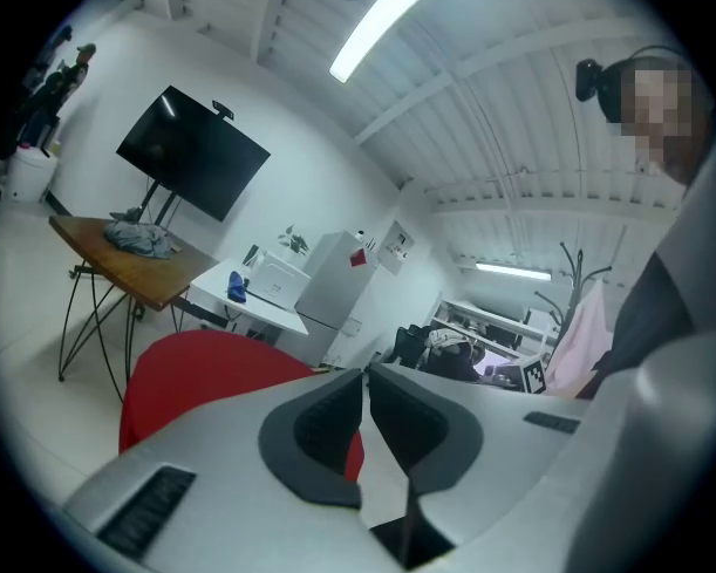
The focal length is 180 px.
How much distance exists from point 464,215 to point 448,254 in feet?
4.096

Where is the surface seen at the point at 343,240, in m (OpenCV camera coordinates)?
(-0.123, -0.396, 1.495)

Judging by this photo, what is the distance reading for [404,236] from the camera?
2.273 m

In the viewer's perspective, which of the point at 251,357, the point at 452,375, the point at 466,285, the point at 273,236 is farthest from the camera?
the point at 466,285

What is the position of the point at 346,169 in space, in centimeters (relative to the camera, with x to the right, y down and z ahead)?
(-14.8, -139.9, 186.6)

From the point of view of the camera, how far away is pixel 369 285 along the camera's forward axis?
216.6 centimetres

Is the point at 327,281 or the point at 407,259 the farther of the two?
the point at 407,259

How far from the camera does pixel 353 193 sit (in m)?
1.983

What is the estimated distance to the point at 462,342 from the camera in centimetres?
133.7

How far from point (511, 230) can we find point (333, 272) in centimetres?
246.8

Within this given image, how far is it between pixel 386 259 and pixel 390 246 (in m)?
0.177

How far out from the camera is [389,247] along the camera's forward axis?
219.1 centimetres

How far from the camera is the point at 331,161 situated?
1.754 metres

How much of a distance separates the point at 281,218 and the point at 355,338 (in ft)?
5.456

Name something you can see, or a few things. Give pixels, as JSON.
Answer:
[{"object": "coat rack", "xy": [577, 267]}]

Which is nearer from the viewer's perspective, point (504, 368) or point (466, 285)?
point (504, 368)

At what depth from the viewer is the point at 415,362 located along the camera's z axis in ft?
6.872

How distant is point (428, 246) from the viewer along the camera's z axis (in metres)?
2.563
